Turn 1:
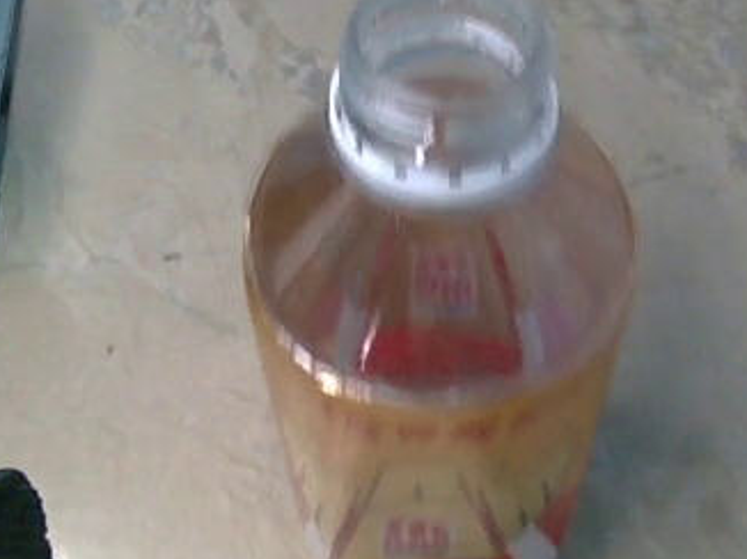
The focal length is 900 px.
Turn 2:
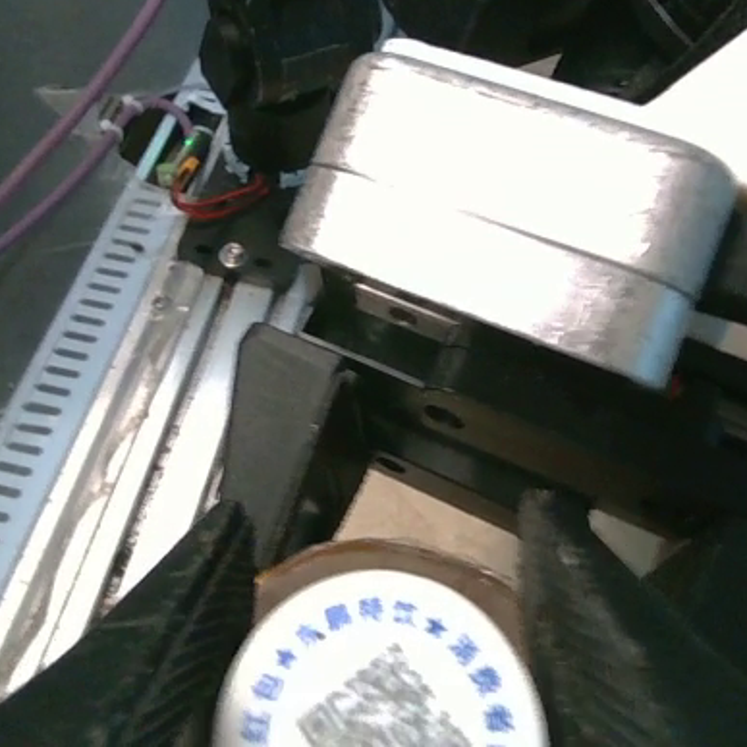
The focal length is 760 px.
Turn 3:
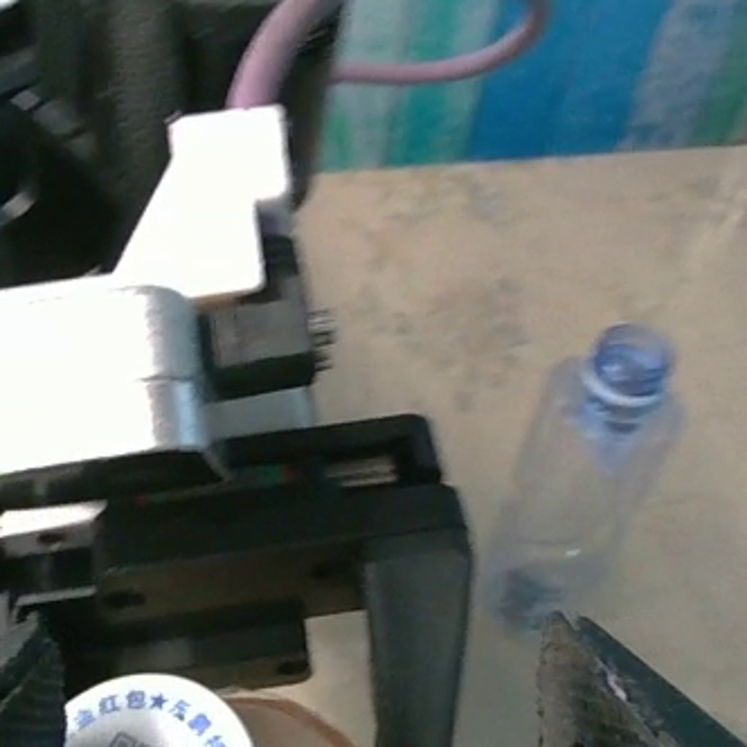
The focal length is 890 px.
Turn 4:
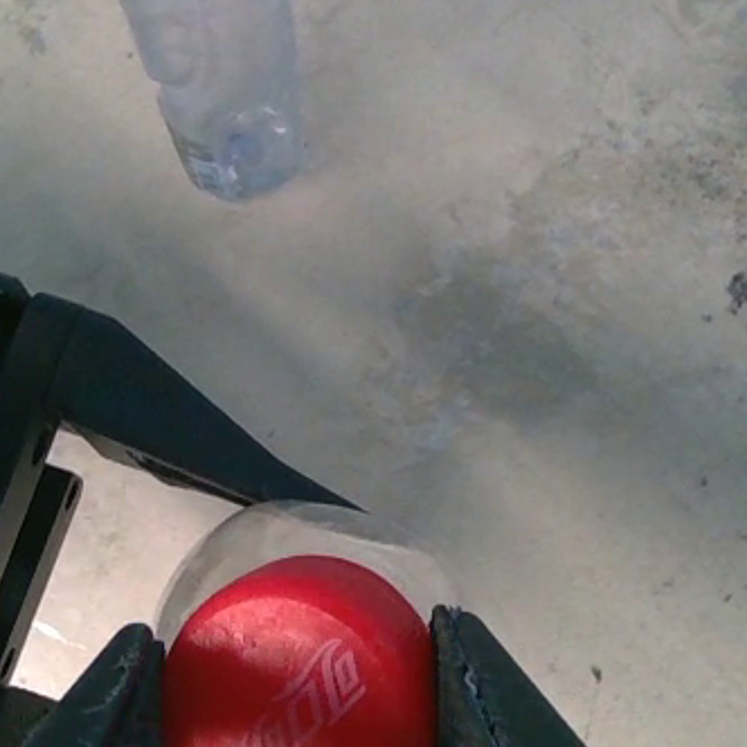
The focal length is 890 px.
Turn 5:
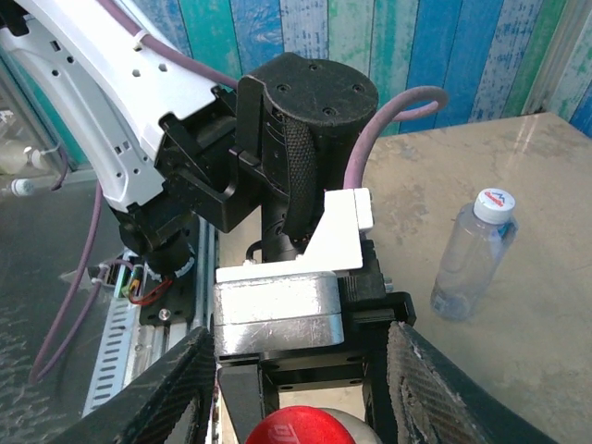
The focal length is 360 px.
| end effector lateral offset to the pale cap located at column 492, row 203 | Right 17.3 cm |
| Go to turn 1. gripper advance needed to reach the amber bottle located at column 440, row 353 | 3.5 cm |
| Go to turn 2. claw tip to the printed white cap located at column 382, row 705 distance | 3.1 cm |
